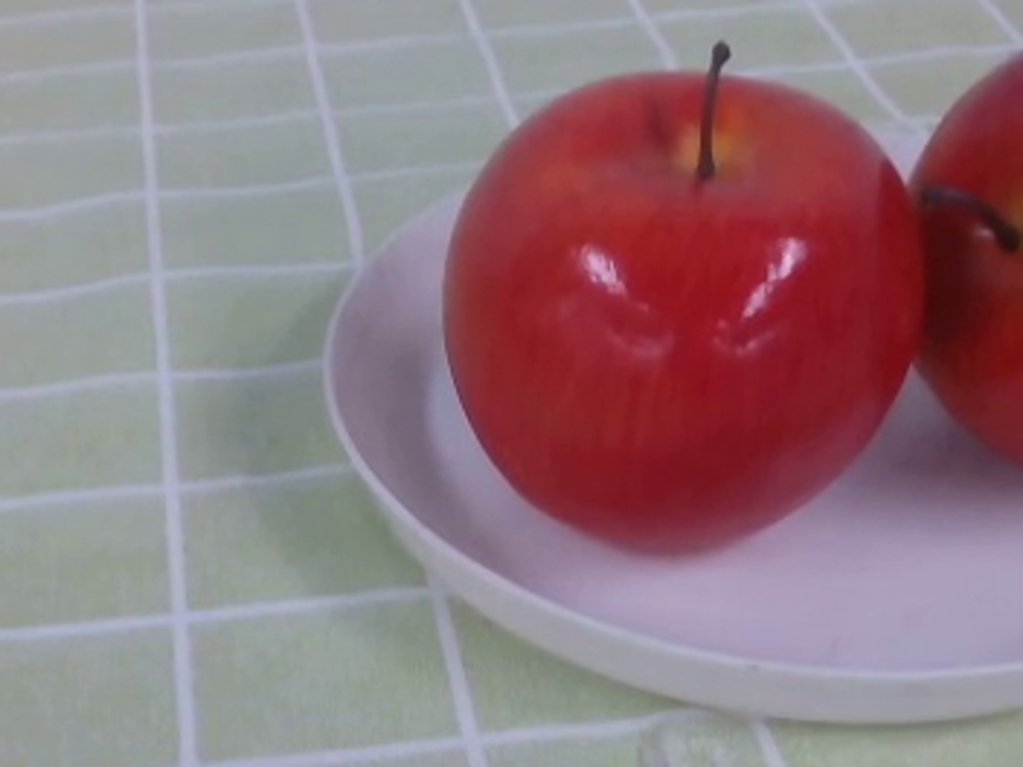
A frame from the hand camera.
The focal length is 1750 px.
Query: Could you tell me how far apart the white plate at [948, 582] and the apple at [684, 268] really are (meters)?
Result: 0.081
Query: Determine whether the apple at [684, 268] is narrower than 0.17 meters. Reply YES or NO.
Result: YES.
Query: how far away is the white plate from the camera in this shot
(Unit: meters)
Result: 0.312
